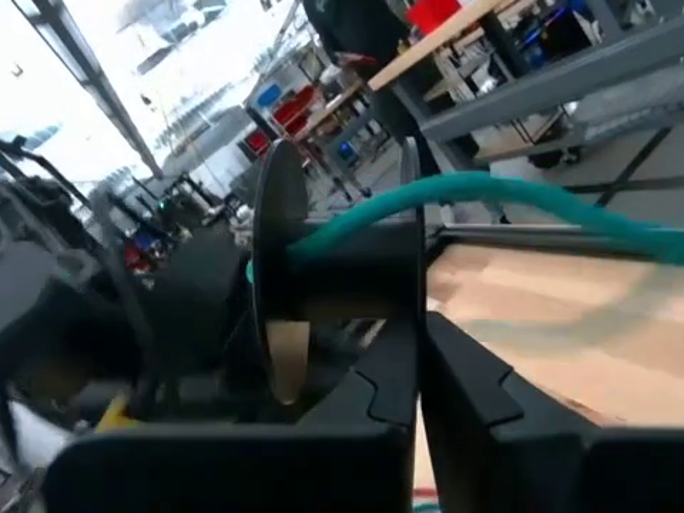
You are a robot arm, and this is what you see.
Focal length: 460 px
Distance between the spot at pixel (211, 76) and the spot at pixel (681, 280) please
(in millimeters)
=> The distance is about 5216mm.
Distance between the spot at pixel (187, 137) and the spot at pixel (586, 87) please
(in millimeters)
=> The distance is about 4384mm.
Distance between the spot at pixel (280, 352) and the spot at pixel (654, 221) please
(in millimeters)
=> The distance is about 1807mm.
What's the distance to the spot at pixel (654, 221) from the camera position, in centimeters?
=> The depth is 152.8cm.
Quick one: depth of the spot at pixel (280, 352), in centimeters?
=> About 11.4cm from the camera.
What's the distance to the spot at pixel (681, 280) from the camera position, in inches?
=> Approximately 13.1in.
